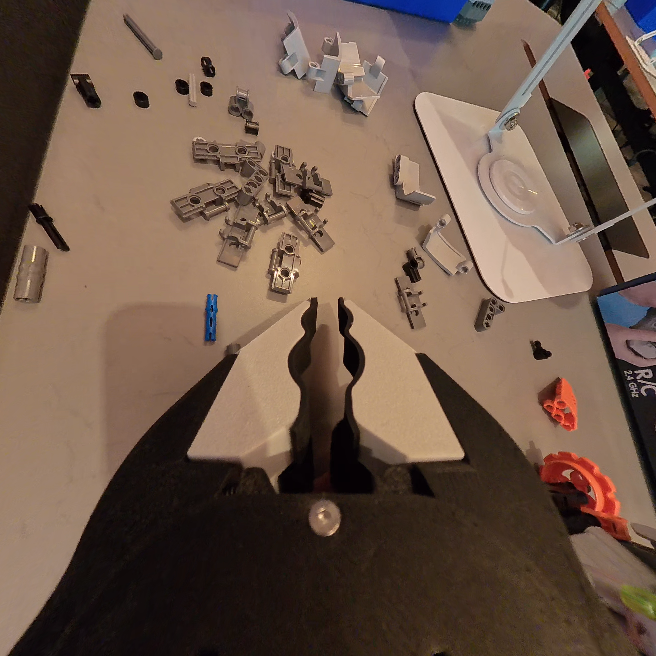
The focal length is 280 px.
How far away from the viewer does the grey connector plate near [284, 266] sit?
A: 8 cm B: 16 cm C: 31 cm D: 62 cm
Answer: B
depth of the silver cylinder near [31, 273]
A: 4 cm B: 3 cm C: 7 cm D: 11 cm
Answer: D
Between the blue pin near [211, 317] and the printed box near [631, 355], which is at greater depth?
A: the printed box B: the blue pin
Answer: A
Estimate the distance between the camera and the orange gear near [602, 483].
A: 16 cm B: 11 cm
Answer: A
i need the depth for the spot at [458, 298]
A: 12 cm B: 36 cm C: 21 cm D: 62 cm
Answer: C
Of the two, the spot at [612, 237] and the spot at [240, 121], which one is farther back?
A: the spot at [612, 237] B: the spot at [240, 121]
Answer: A
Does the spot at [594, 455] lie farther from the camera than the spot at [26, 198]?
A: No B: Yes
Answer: B
